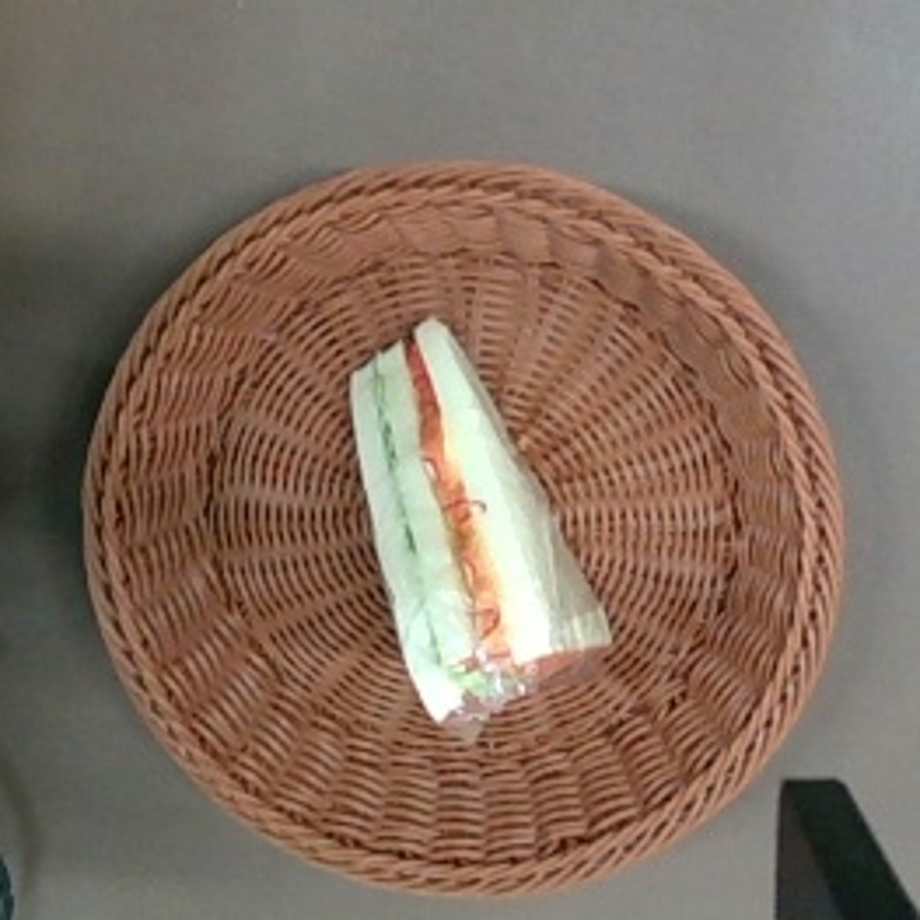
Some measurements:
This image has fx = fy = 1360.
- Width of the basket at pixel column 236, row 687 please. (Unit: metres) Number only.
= 0.29
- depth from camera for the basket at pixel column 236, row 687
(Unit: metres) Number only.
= 0.56
